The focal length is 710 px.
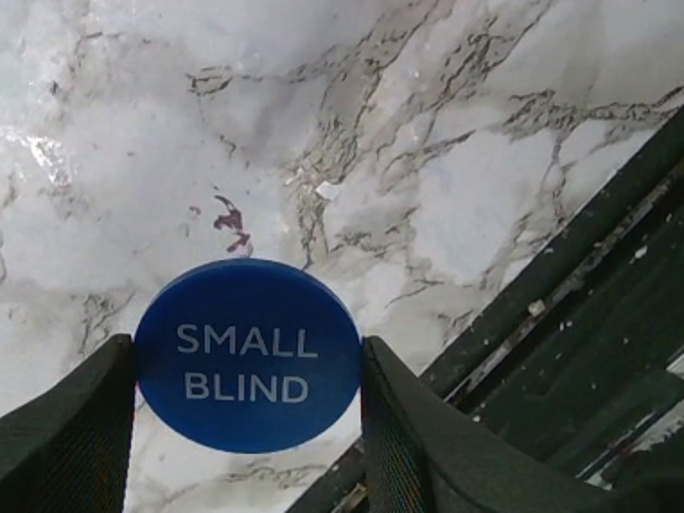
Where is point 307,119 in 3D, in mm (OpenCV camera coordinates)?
(-11, -42, 217)

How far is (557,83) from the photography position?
21.8cm

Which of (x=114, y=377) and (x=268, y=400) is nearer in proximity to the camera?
(x=114, y=377)

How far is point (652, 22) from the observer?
212 millimetres

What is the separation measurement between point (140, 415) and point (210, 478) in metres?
0.042

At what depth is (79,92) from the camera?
20.7 centimetres

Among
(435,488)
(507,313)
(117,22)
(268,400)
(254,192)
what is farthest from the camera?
(507,313)

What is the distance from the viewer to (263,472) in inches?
11.28

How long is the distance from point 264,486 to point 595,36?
208mm

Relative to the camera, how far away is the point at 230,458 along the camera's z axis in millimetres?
282

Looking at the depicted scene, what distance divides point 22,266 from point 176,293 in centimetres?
12.2

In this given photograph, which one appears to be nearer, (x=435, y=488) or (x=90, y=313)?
(x=435, y=488)

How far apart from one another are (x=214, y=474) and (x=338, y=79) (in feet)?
0.553

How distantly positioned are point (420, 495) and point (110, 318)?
0.190 meters

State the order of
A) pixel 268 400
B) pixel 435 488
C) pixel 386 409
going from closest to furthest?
pixel 435 488
pixel 386 409
pixel 268 400

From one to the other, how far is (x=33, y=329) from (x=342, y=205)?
0.120 meters

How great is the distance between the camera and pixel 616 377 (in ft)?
0.908

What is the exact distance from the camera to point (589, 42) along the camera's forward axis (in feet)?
0.698

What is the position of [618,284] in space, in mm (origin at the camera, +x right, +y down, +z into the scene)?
(97, 10, 257)

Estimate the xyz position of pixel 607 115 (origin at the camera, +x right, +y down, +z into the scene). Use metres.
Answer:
(0.081, -0.043, 0.224)

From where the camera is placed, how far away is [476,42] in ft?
0.689

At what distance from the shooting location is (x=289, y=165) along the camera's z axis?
8.80 inches

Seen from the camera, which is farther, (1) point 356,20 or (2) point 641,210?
(2) point 641,210
